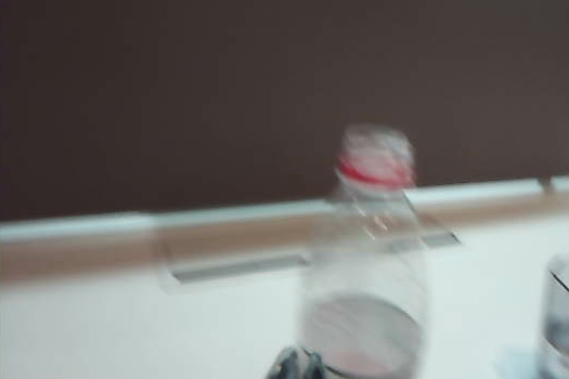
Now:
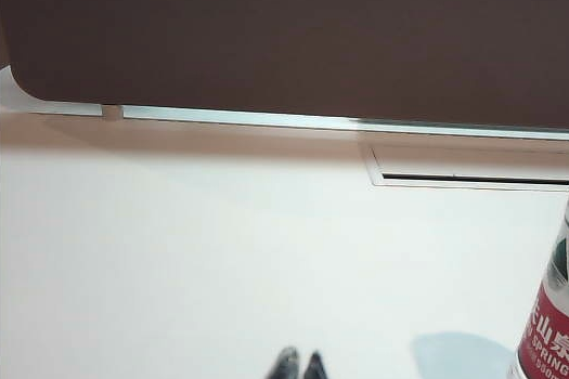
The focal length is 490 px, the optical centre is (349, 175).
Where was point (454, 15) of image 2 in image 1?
[235, 104]
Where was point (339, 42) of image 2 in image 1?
[115, 139]
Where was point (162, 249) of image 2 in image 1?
out of view
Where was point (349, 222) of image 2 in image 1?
[129, 340]
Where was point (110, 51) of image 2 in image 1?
out of view
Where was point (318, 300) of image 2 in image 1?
out of view
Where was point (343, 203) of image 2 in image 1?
[124, 317]
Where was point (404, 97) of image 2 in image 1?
[198, 186]
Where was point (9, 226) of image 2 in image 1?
out of view
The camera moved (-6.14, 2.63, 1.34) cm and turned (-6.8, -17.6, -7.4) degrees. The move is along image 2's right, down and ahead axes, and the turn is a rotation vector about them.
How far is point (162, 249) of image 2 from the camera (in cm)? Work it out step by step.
Match in image 1: out of view, so can't triangulate
Depth: about 38.9 cm
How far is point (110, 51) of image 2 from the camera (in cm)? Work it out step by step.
Match in image 1: out of view, so can't triangulate
Depth: about 56.7 cm
